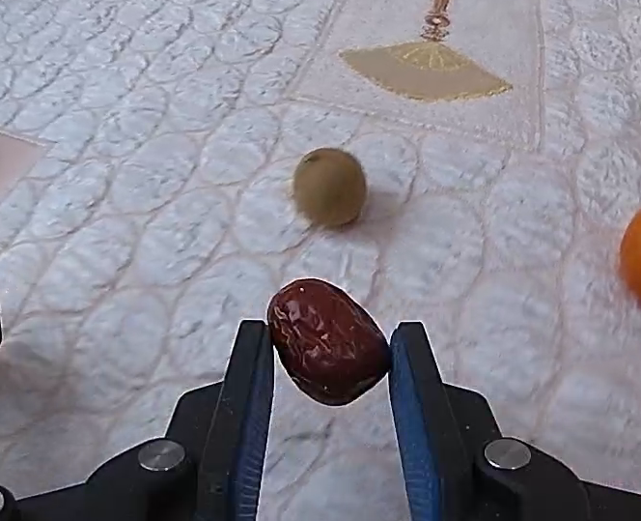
1. camera-to-spot at pixel (x=108, y=4) minus camera-to-spot at pixel (x=383, y=46)?
0.062 m
2. How far apart are the spot at pixel (x=383, y=46) and the spot at pixel (x=333, y=134) in real space, point to point?
0.065 m
3. How far is the spot at pixel (x=421, y=495) from where the picture was taken?
0.084 m
4. Compute the depth of the spot at pixel (x=108, y=515) in camera coordinates.
0.068 m
5. Depth estimate for the spot at pixel (x=333, y=134), please.
0.225 m
